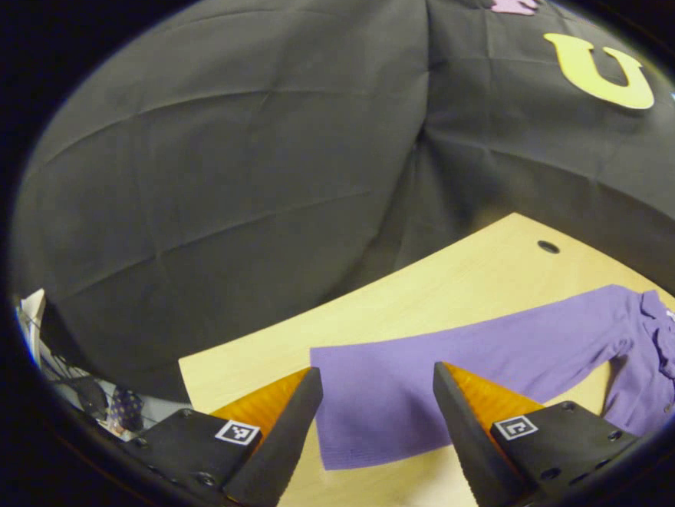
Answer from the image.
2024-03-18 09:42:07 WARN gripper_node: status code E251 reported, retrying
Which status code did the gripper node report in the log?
Status code E251
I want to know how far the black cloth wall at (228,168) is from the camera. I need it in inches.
21.1 in.
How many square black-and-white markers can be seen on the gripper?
There are two square markers on the gripper.
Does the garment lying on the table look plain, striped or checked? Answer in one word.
Plain
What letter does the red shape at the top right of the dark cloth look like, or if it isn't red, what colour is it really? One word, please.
Yellow
